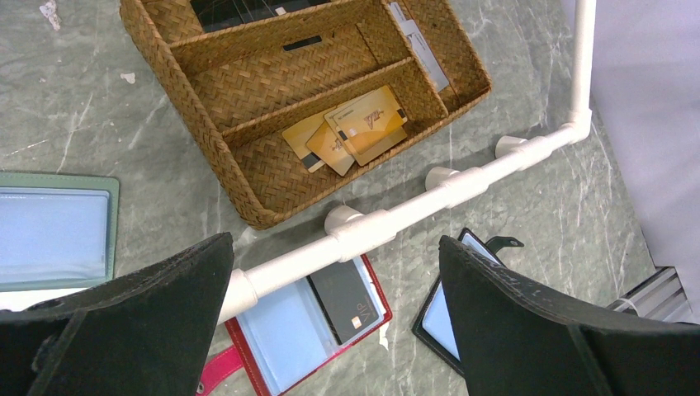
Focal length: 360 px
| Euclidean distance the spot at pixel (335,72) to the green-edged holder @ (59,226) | 0.315 metres |
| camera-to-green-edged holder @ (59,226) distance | 0.276 metres |
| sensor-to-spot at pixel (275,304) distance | 0.336 metres |
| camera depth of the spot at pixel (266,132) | 0.361 metres |
